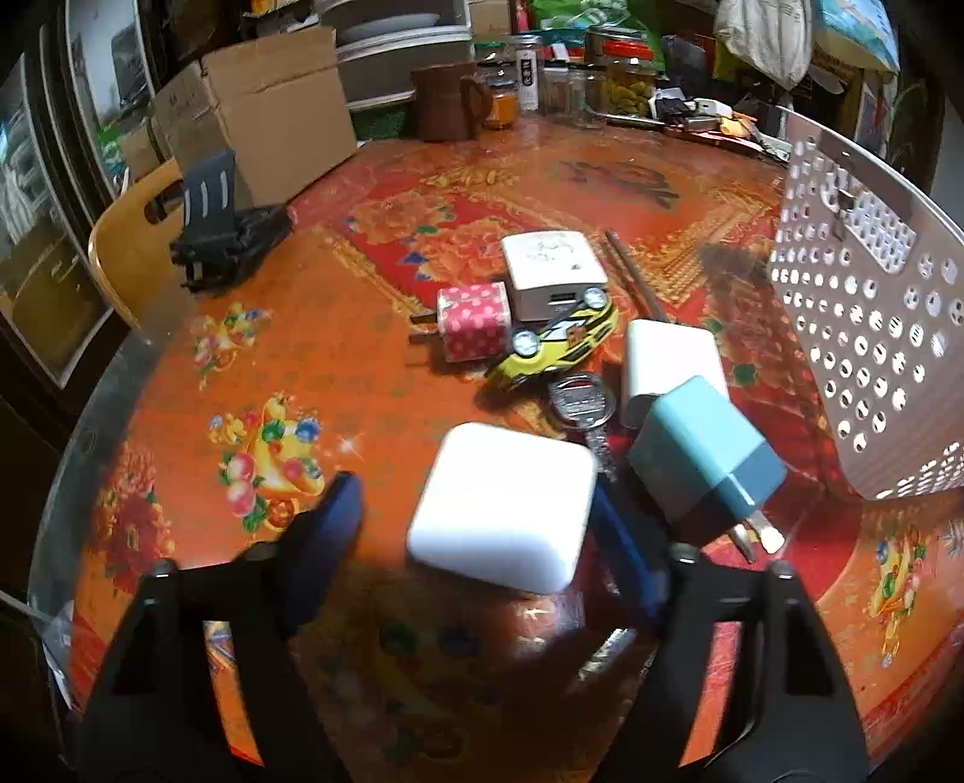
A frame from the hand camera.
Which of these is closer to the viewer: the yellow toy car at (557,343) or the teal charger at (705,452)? The teal charger.
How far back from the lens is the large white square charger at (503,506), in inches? Roughly 3.8 in.
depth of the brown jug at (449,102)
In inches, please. Roughly 14.9 in.
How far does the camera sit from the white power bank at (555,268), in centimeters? Roughly 17.2 cm.
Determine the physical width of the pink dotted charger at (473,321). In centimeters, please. Roughly 3.0 cm.
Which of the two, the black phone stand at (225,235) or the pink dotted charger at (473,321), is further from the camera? The black phone stand.
